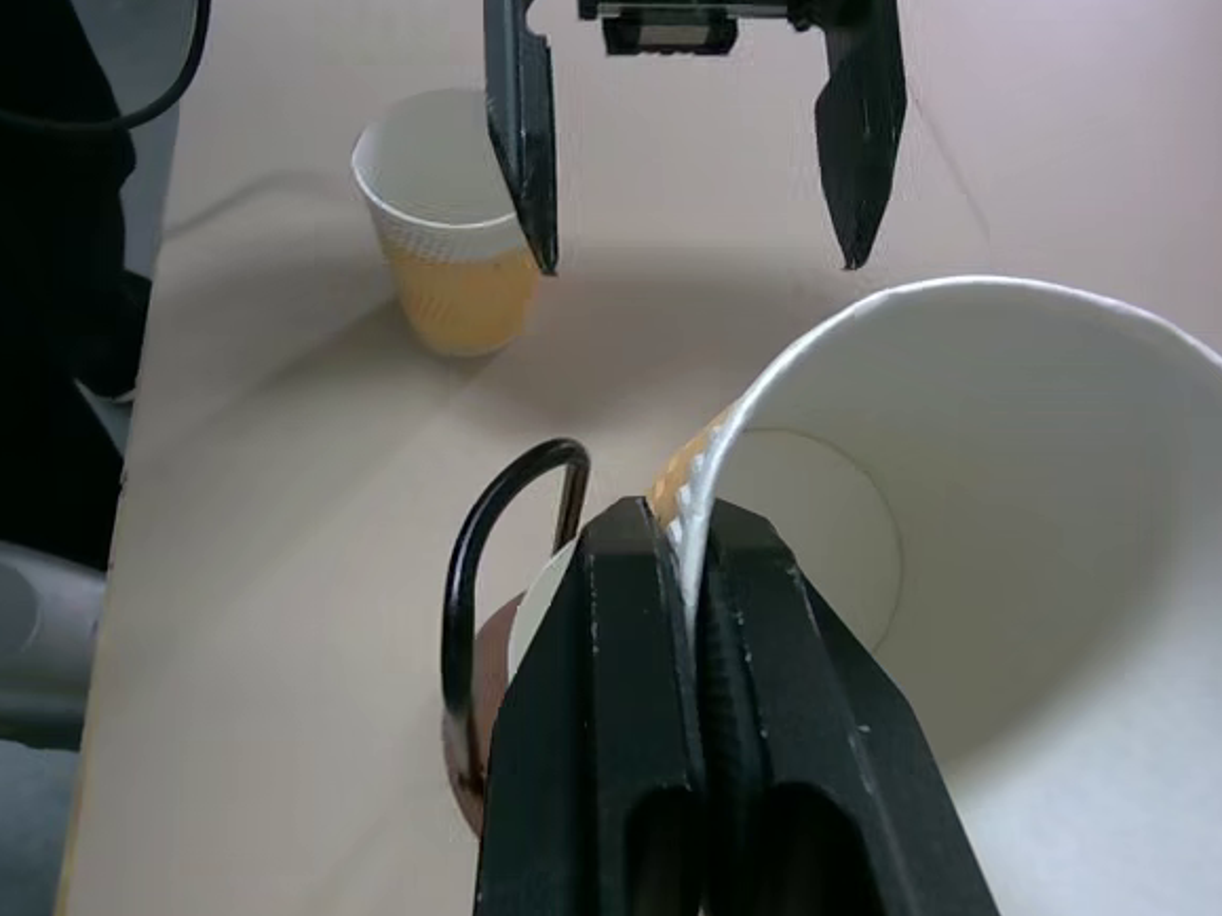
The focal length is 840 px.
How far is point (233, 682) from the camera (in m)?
0.277
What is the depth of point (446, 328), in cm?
33.0
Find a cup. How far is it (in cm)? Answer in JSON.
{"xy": [427, 172], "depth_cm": 31.9}
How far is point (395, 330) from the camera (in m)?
0.352
